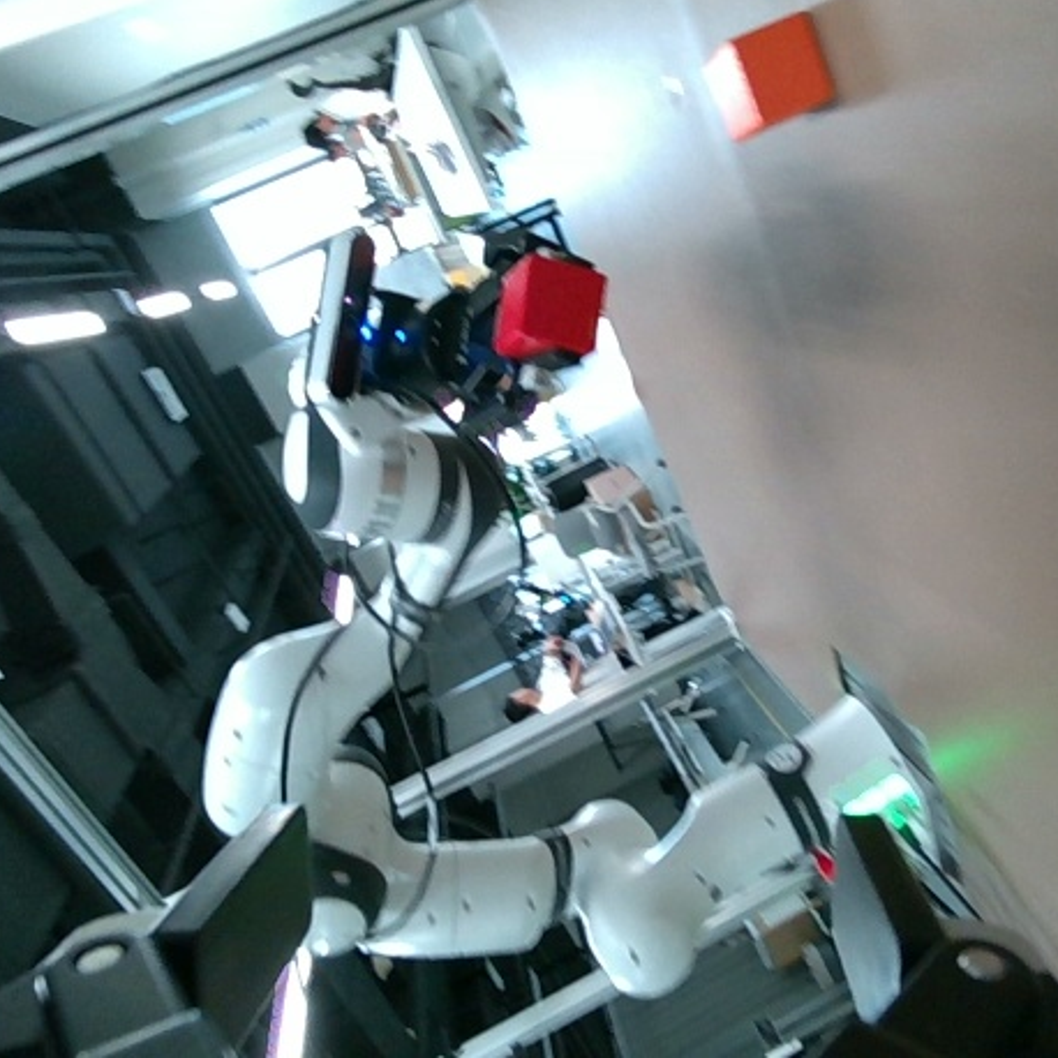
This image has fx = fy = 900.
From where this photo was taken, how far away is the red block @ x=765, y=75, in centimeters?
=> 50.1 cm.
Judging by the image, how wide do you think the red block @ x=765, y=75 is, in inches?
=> 1.9 in.
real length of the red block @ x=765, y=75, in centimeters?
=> 6.8 cm.
